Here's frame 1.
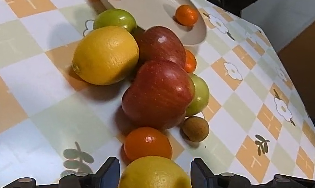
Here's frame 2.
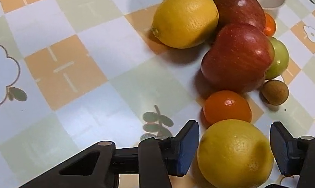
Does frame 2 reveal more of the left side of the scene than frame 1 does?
yes
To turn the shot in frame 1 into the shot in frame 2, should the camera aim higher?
no
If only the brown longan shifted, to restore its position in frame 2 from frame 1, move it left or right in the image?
right
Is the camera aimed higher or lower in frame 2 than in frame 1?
lower
